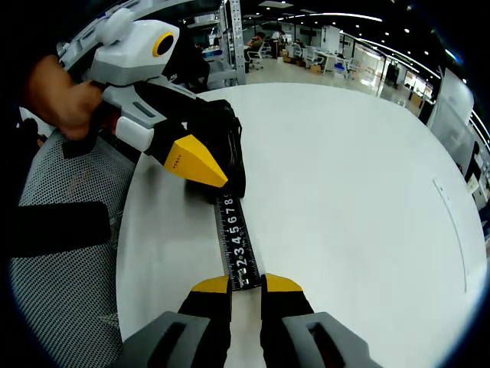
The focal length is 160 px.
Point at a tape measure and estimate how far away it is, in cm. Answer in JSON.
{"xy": [235, 243], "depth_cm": 12.5}
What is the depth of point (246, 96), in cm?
35.6
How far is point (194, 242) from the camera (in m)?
0.143
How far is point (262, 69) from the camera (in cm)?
304.3
